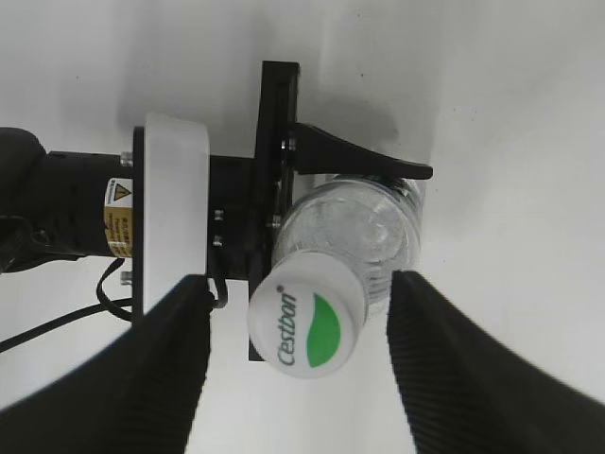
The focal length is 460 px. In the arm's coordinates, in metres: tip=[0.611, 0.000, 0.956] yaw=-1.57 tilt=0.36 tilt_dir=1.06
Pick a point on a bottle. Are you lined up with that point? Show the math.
Bottle: pixel (352, 232)
Spot straight below the gripper: (300, 306)
Gap right in the picture ≈ 0.003 m
Gap up in the picture ≈ 0.004 m
Picture right, in the arm's axes = (cos(yaw), sin(yaw)) = (cos(-1.57), sin(-1.57)) = (0.001, -1.000)
Picture up, in the arm's axes = (-sin(yaw), cos(yaw)) = (1.000, 0.001)
Move = gap right × picture right + gap up × picture up = 0.003 × (0.001, -1.000) + 0.004 × (1.000, 0.001) = (0.004, -0.003) m
Goal = tip + move = (0.611, 0.000) + (0.004, -0.003) = (0.615, -0.003) m
Distance to move = √(0.004² + (-0.003)²) = 0.005 m
Lined up (within 0.02 m)? 0.005 < 0.02, so yes
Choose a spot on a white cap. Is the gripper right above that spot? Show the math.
White cap: pixel (307, 307)
Spot straight below the gripper: (300, 306)
Gap right in the picture ≈ 0.004 m
Gap up in the picture ≈ 0.003 m
Picture right, in the arm's axes = (cos(yaw), sin(yaw)) = (cos(-1.57), sin(-1.57)) = (0.001, -1.000)
Picture up, in the arm's axes = (-sin(yaw), cos(yaw)) = (1.000, 0.001)
Move = gap right × picture right + gap up × picture up = 0.004 × (0.001, -1.000) + 0.003 × (1.000, 0.001) = (0.003, -0.004) m
Goal = tip + move = (0.611, 0.000) + (0.003, -0.004) = (0.614, -0.004) m
Distance to move = √(0.003² + (-0.004)²) = 0.005 m
Lined up (within 0.02 m)? 0.005 < 0.02, so yes
